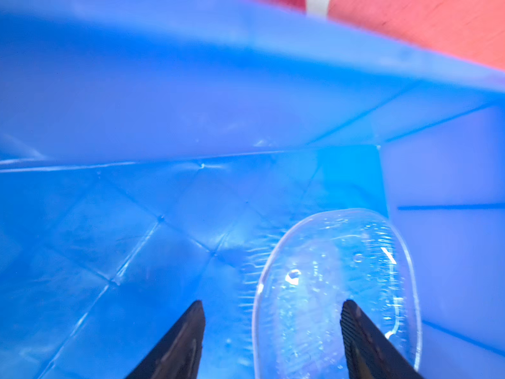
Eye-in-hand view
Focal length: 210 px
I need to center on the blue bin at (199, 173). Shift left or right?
left
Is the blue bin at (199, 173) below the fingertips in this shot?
nope
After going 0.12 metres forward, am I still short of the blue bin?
nope
